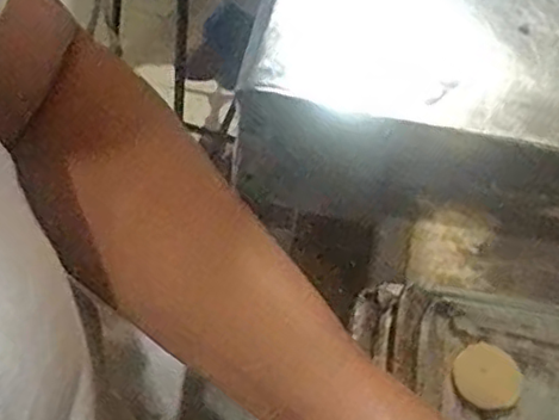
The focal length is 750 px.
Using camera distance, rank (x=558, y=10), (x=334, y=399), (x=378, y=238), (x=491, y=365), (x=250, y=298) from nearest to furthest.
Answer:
(x=334, y=399) < (x=250, y=298) < (x=491, y=365) < (x=378, y=238) < (x=558, y=10)

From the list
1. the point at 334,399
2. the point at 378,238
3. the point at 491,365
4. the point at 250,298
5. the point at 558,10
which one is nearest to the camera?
the point at 334,399

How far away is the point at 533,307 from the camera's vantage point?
367 mm

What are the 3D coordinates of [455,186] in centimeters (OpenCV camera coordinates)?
(10.0, -1.3, 43.3)

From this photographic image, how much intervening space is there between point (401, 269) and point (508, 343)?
7.4cm

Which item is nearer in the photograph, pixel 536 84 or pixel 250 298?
pixel 250 298

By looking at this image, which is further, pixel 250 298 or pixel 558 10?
pixel 558 10

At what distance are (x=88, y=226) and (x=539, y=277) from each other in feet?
0.80

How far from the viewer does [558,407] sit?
0.34 m

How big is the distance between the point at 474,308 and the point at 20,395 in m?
0.22

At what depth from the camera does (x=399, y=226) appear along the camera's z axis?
421 millimetres

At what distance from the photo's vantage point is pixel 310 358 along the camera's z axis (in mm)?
264

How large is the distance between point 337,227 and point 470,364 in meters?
0.12

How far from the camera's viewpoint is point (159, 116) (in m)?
0.33

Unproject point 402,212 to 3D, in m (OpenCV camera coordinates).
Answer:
(0.069, 0.002, 0.427)

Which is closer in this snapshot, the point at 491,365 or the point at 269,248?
the point at 269,248

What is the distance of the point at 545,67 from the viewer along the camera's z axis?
454 millimetres

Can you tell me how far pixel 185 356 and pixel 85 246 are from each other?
0.07 meters

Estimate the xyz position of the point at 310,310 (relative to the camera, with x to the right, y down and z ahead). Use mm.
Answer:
(11, 38, 280)

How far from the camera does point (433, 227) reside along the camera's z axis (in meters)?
0.42

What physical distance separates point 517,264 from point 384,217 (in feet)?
0.25

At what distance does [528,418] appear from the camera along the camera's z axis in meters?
0.33

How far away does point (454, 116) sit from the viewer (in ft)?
1.43
